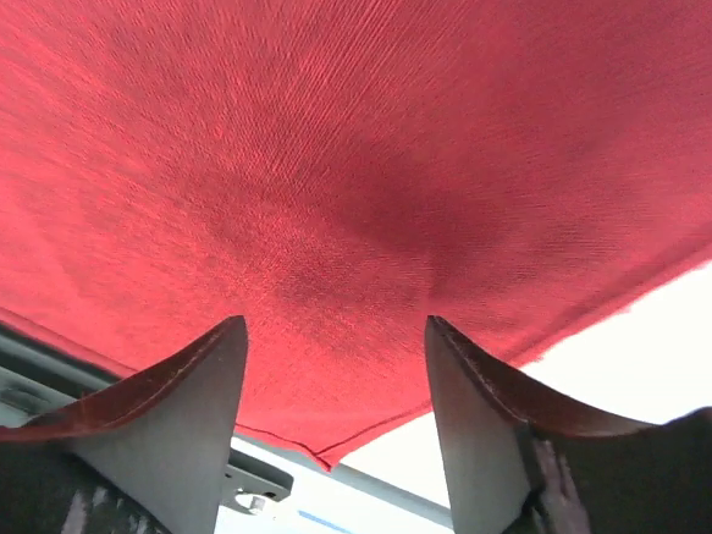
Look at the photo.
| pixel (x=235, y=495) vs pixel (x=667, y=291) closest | Pixel (x=667, y=291). |
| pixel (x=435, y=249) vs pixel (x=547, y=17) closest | Pixel (x=547, y=17). |
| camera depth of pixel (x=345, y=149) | 5.2 inches. |
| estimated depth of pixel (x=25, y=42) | 5.0 inches. |
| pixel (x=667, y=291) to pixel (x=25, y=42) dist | 7.7 inches. |
